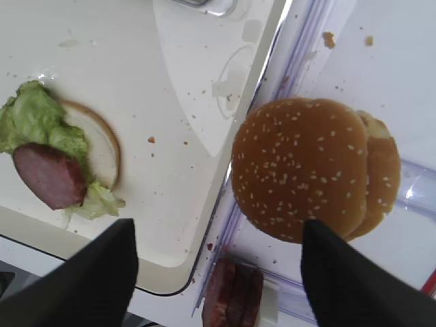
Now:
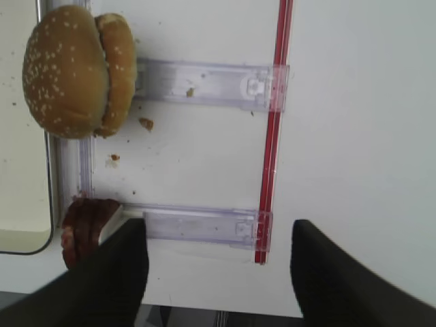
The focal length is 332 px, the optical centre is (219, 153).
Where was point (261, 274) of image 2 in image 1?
out of view
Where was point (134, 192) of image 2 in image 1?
[275, 261]
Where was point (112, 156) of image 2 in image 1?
hidden
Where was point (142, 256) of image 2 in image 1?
on the gripper
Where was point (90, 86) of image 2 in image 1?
[351, 223]
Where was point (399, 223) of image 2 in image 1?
out of view
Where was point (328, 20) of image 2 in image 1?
out of view
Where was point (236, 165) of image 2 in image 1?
[399, 271]
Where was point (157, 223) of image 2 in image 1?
[287, 296]
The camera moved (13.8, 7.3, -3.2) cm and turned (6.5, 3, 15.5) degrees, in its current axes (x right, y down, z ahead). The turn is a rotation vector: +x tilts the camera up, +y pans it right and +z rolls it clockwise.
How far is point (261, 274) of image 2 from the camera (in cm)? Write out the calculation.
Same point in image 1: out of view, so can't triangulate
Estimated depth ≈ 32.0 cm
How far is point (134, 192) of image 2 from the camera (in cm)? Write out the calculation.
Same point in image 1: (275, 261)
Lens distortion: small
Without the rotation = (275, 261) rotated by (-6.5, -3, -15.5) degrees = (292, 285)
Disparity in x = 292 − 134 = 158 px
Pixels from centre = 292 − 219 = 73 px
Depth = (focal length × move right − pixels from centre × move ahead) ÷ disparity = (332 × 13.8 − 73 × (-3.2)) ÷ 158 = (4581.6 − (-233.6)) ÷ 158 = 4815.2 ÷ 158 = 30.5 cm
